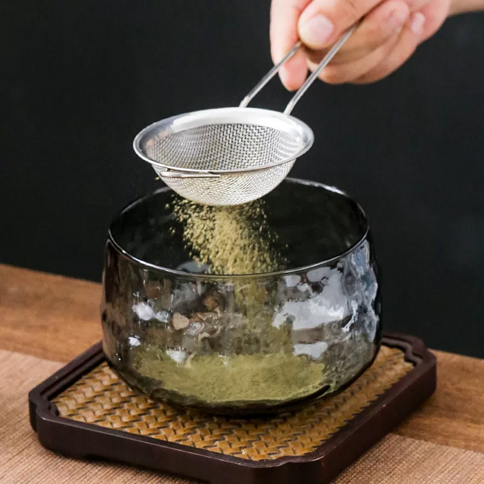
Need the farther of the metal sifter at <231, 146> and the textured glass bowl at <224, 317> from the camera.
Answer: the metal sifter
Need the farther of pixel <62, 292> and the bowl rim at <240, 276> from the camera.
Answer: pixel <62, 292>
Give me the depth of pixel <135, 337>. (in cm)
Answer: 56.2 cm
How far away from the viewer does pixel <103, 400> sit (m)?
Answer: 0.598 m
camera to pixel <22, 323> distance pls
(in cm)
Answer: 68.7 cm
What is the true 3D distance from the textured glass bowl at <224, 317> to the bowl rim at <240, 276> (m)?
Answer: 0.019 m
